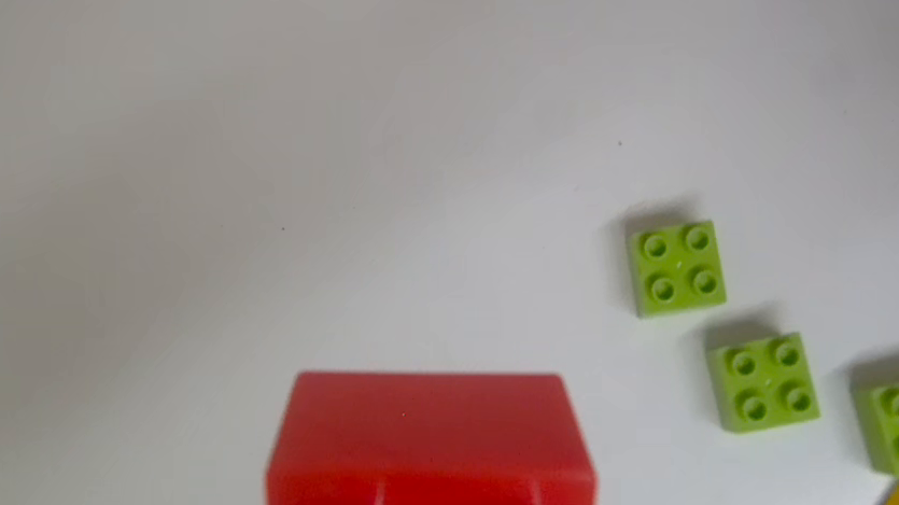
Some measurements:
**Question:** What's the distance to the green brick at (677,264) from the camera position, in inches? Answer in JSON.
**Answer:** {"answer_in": 11.6}

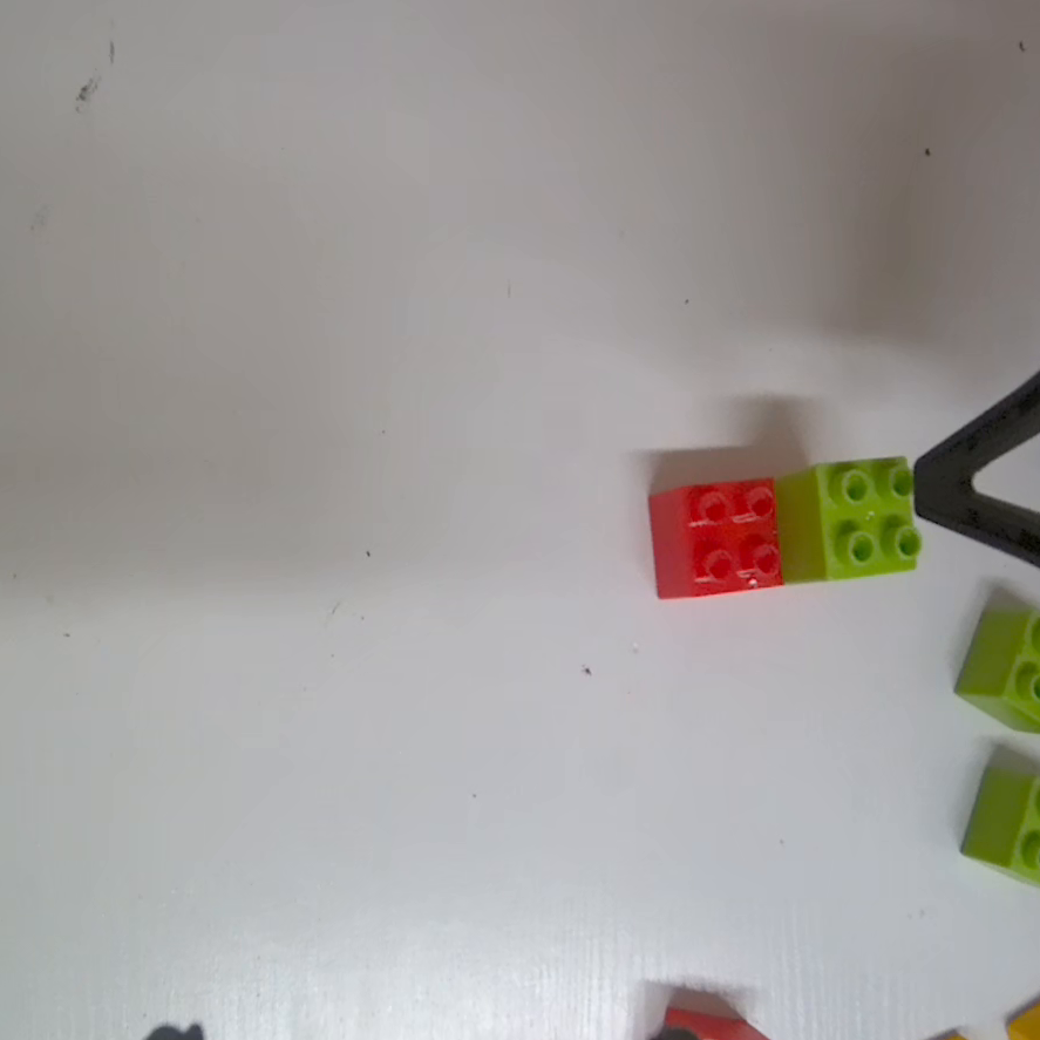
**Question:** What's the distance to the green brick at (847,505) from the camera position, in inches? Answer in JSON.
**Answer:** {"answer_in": 9.1}

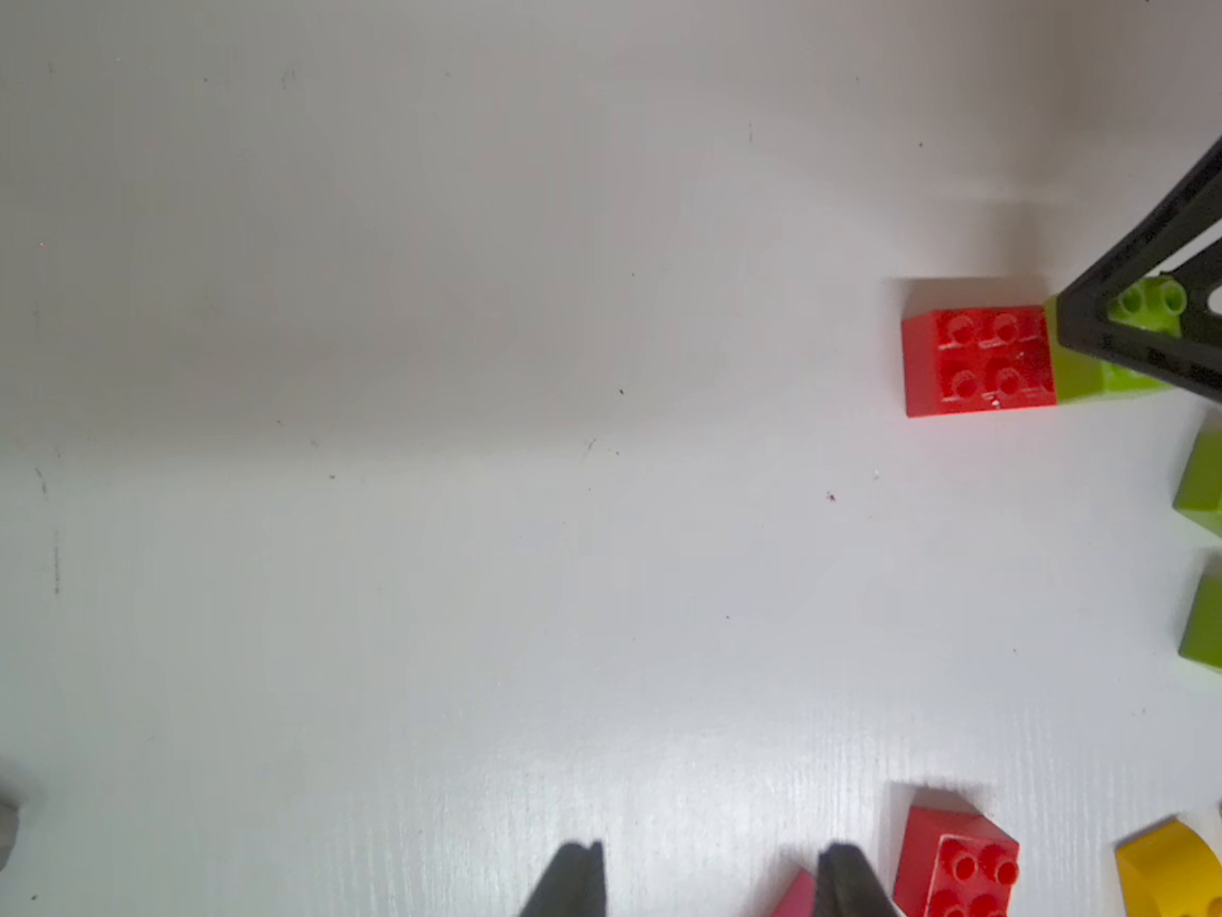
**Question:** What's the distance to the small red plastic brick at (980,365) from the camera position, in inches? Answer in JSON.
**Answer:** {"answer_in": 9.3}

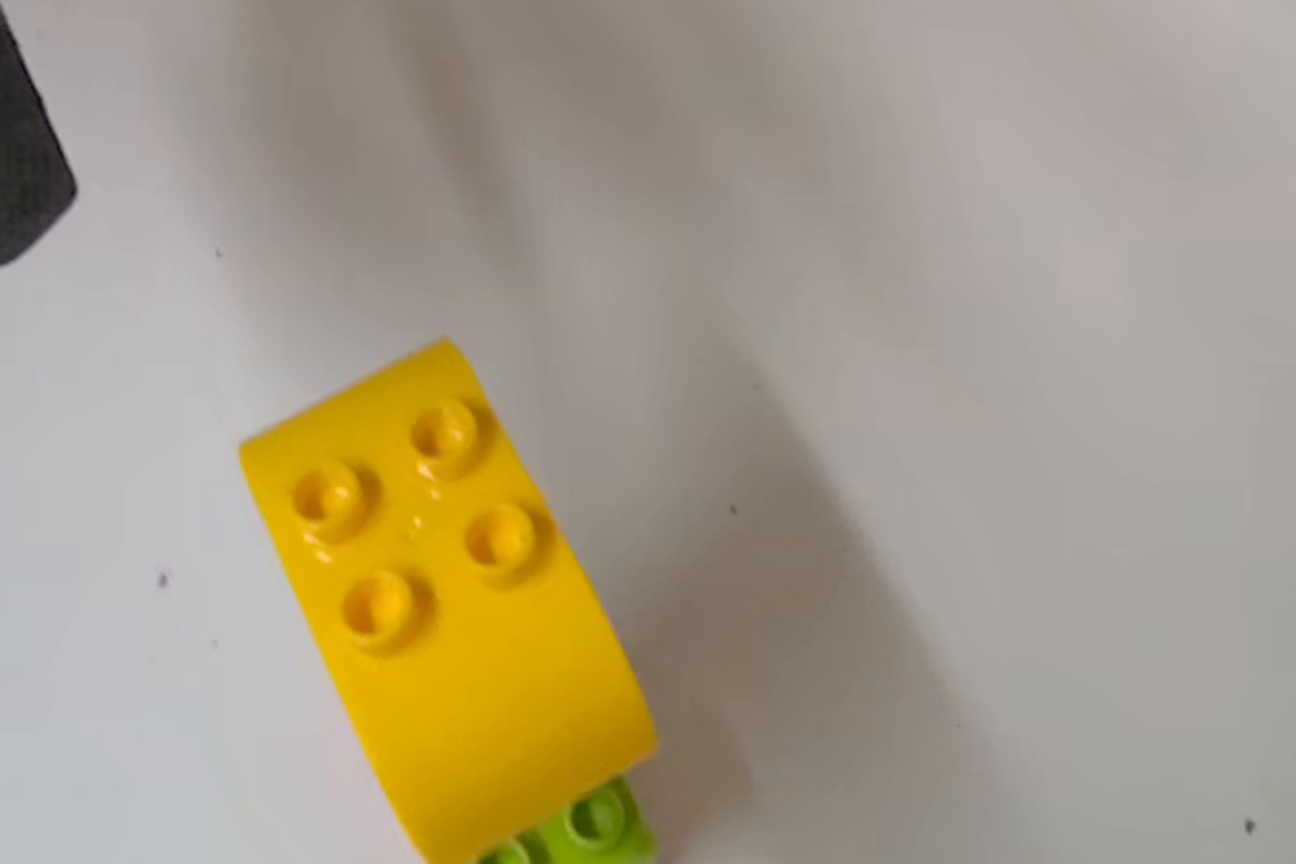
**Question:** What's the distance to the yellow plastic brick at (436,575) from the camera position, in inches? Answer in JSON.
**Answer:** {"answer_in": 6.4}

